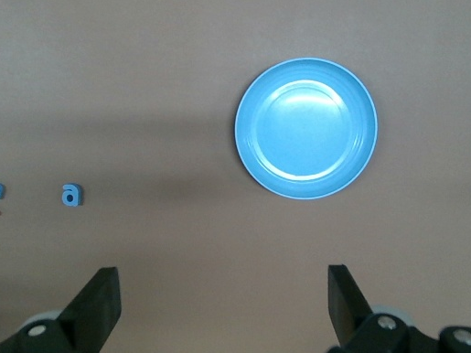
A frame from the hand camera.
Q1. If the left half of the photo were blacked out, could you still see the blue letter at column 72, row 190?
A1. no

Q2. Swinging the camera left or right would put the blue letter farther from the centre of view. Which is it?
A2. right

